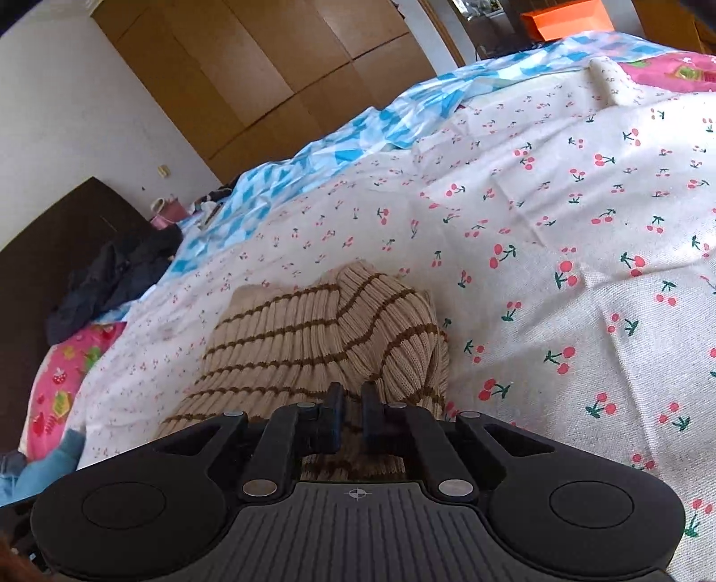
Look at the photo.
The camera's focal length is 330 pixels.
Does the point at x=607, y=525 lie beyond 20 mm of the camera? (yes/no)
Yes.
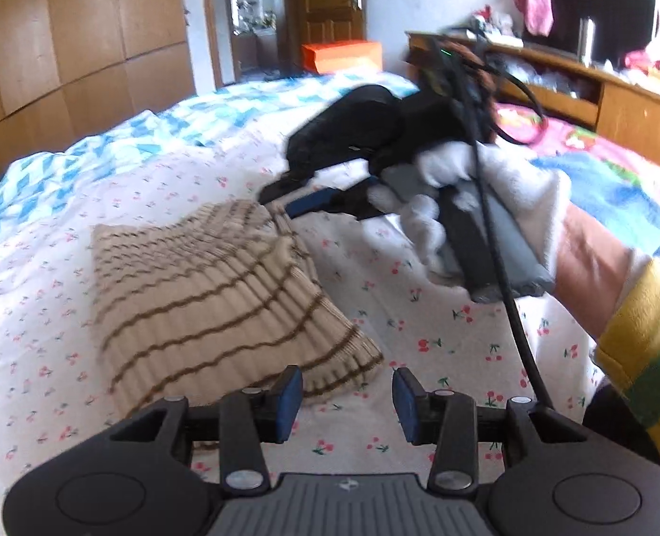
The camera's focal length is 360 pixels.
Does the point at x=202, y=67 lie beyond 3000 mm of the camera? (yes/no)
No.
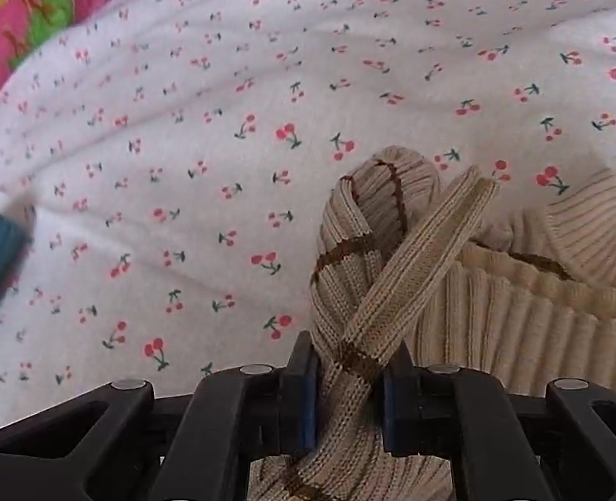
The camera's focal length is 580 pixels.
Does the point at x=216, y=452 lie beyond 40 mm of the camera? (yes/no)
Yes.
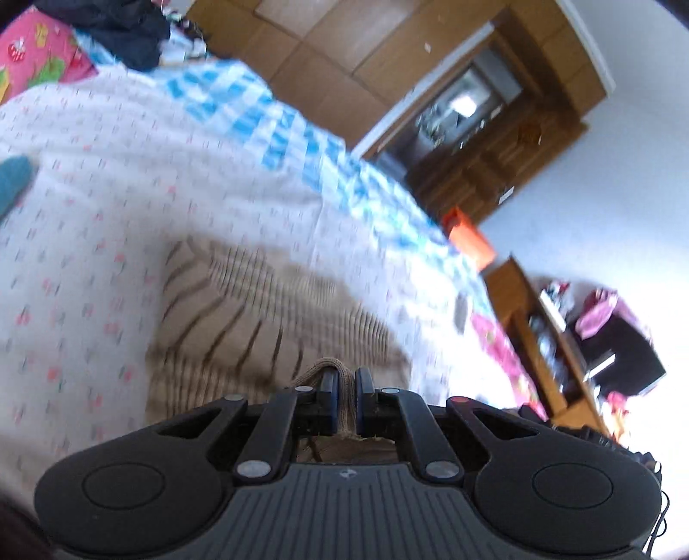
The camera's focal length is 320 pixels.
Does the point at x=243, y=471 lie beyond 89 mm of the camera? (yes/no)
No.
